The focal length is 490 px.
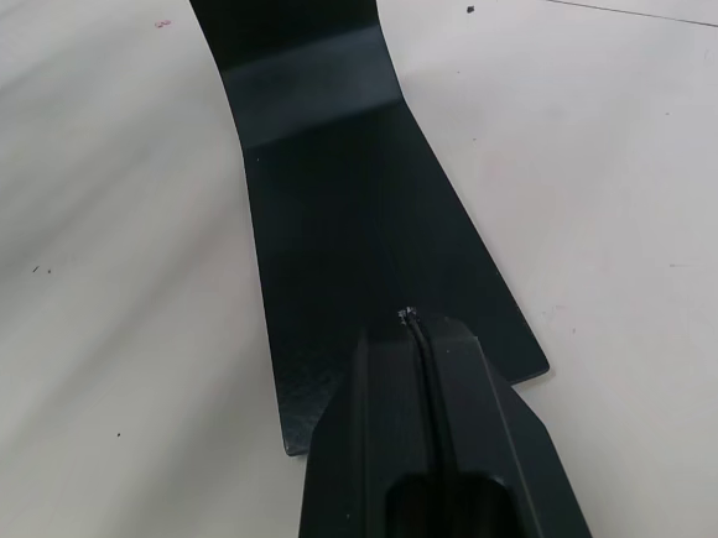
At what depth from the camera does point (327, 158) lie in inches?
5.34

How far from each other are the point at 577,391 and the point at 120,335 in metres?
0.106

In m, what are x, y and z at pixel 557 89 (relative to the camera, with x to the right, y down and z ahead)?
(0.060, -0.055, 0.147)

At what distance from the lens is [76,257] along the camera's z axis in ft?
0.457

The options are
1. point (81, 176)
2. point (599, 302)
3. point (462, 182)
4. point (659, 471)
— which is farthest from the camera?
point (81, 176)

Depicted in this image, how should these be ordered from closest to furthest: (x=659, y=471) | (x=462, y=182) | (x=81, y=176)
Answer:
1. (x=659, y=471)
2. (x=462, y=182)
3. (x=81, y=176)

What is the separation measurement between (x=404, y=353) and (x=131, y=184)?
0.384 feet

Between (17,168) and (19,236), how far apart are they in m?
0.035

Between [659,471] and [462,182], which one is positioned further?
[462,182]

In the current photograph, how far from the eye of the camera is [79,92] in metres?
0.190

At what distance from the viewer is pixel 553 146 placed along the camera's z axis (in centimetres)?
13.4

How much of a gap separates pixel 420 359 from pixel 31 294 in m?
0.116

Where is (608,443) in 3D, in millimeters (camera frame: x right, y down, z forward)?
(46, 32, 89)

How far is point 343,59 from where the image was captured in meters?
0.148

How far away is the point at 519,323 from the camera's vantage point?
10.3cm

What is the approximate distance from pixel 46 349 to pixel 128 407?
0.032 m

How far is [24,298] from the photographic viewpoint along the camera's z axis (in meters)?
0.133

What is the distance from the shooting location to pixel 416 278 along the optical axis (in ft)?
0.359

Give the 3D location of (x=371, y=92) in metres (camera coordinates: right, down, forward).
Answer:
(0.004, -0.053, 0.147)

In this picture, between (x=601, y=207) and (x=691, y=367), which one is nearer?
(x=691, y=367)

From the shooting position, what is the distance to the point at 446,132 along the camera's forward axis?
5.68 inches

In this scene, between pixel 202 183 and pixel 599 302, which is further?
pixel 202 183

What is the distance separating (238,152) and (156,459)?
0.091 m
